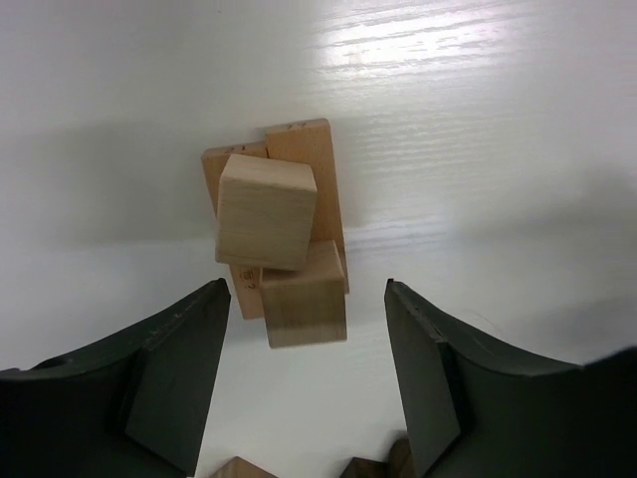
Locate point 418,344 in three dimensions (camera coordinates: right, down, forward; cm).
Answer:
(2.4, 2.6, 9.6)

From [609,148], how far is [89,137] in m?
0.216

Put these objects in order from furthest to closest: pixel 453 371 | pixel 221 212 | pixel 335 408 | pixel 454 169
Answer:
pixel 335 408
pixel 454 169
pixel 221 212
pixel 453 371

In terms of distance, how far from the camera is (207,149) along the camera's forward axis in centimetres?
15.3

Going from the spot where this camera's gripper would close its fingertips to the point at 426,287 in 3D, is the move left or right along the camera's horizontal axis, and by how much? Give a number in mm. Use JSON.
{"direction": "right", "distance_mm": 58}

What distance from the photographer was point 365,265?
18.4 cm

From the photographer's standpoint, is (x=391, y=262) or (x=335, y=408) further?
(x=335, y=408)

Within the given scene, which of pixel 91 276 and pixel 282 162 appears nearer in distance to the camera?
pixel 282 162

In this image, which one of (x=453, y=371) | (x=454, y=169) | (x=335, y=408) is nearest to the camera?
(x=453, y=371)

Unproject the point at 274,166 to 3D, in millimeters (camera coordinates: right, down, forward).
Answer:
(-17, -25, 135)

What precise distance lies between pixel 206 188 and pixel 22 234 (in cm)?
8.1

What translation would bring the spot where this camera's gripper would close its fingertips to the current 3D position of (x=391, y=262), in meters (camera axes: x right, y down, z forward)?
(0.039, -0.008, 0.035)

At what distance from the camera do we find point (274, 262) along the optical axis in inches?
5.10

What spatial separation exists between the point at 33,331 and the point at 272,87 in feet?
0.526

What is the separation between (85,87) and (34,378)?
0.413 ft

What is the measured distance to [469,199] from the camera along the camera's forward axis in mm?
174

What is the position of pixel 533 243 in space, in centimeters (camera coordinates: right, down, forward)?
(10.2, 0.2, 18.7)

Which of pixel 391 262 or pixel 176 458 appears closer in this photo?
pixel 176 458

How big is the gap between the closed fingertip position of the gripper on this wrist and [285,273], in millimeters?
15

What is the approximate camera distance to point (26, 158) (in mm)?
149

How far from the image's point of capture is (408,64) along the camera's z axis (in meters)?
0.146

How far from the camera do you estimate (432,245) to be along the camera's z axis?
0.599ft

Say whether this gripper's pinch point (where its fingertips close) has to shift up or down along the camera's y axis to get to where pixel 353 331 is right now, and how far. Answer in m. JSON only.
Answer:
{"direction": "down", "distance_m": 0.029}

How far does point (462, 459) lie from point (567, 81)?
0.496 ft

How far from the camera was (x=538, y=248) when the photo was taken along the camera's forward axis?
7.42 inches

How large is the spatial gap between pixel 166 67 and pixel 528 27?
0.441 feet

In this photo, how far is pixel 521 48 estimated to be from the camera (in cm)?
14.7
